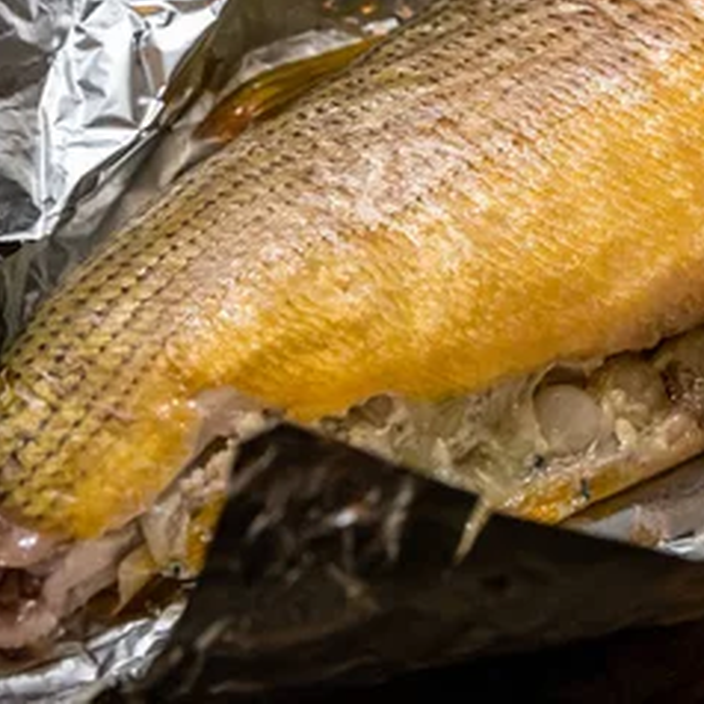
The fish fin seen at (x=276, y=90) sits 35 in from the camera.
